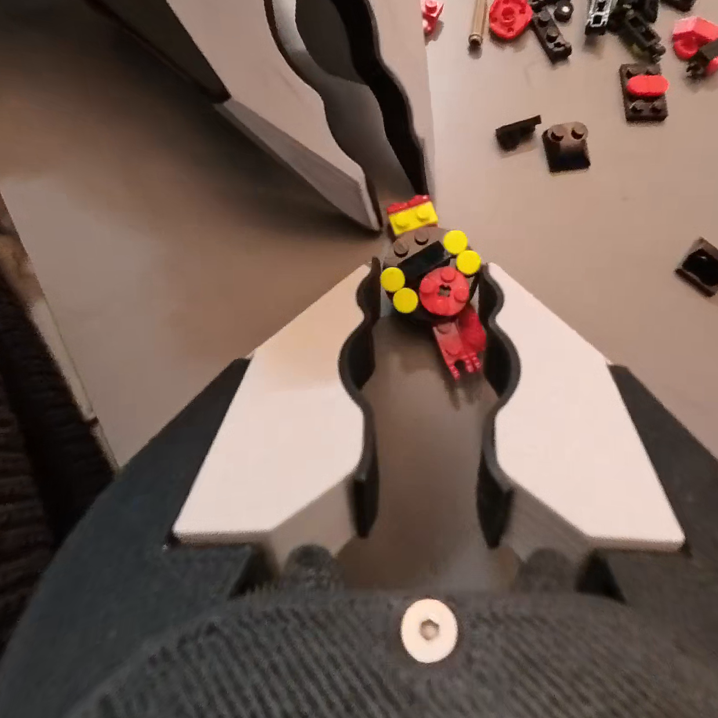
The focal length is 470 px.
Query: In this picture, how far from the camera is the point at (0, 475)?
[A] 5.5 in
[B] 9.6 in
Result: A
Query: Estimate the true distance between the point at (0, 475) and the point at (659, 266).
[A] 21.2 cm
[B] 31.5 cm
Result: A
